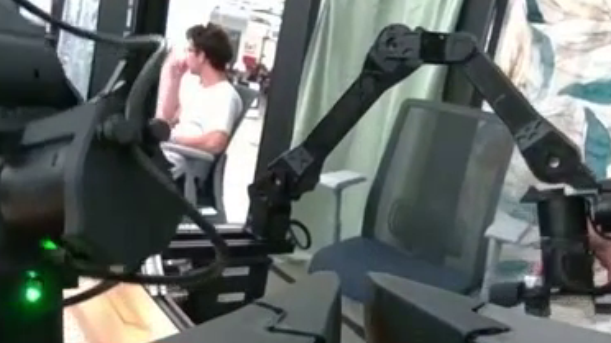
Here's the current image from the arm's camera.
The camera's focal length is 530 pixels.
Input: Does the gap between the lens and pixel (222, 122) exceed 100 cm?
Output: Yes
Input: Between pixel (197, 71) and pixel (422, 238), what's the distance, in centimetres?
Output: In the real scene, pixel (197, 71) and pixel (422, 238) are separated by 114.9 cm, point to point.
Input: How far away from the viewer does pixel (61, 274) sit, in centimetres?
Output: The distance between the lens and pixel (61, 274) is 27.6 cm.
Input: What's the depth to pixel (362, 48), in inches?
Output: The range from the camera to pixel (362, 48) is 113.0 in.
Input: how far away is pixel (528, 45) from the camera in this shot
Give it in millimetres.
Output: Relative to the camera, pixel (528, 45) sits at a depth of 2045 mm.
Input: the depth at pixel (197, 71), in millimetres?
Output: From the viewpoint of this photo, pixel (197, 71) is 2260 mm away.
